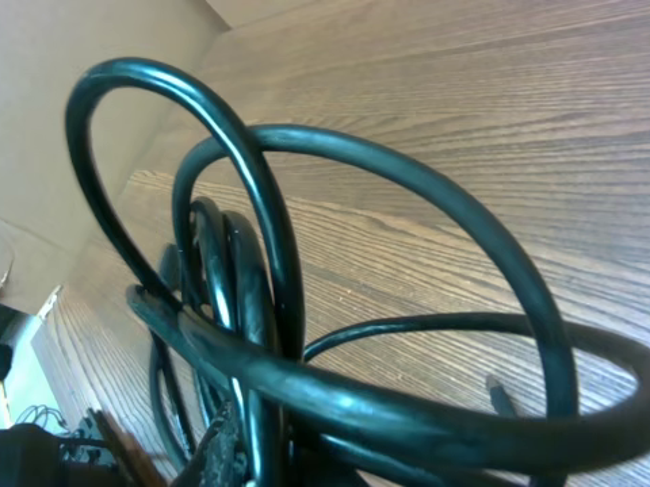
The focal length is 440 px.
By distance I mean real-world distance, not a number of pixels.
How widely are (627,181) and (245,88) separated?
0.62 metres

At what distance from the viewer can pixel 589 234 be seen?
0.32 metres

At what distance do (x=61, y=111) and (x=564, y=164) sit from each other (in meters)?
0.87

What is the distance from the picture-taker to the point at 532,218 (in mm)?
353

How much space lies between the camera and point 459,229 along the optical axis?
386 millimetres

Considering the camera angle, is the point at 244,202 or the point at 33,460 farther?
the point at 244,202

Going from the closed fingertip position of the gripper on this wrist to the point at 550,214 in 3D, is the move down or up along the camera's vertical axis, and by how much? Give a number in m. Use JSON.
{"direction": "up", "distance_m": 0.056}

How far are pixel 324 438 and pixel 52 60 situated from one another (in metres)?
0.98

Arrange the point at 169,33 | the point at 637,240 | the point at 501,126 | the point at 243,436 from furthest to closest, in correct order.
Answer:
the point at 169,33 > the point at 501,126 > the point at 637,240 > the point at 243,436

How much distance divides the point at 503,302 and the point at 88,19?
3.016ft

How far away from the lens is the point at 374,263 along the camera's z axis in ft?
1.39

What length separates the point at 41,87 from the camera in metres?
0.79

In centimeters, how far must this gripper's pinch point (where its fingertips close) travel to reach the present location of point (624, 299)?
28.0

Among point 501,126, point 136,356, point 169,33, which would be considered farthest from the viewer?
point 169,33

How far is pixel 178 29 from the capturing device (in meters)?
0.95

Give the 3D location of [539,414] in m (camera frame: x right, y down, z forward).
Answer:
(0.134, 0.108, 0.289)

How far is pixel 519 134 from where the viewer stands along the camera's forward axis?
0.40 m

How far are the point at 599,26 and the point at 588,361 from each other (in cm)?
29.5

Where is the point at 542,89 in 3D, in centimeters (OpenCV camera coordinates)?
(19.0, -13.6, 40.4)

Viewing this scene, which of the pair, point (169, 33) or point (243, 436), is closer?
point (243, 436)

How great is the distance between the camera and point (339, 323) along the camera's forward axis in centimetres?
41.2

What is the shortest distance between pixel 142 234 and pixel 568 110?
2.130ft

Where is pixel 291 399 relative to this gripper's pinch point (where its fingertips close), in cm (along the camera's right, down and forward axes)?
(0.5, -1.1, -2.8)

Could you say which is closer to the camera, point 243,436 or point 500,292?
point 243,436

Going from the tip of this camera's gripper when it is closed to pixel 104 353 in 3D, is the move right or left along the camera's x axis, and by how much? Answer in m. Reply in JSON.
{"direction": "left", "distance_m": 0.326}

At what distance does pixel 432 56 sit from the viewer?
0.51 meters

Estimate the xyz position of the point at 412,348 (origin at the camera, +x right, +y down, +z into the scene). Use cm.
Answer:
(6.9, 8.4, 35.9)
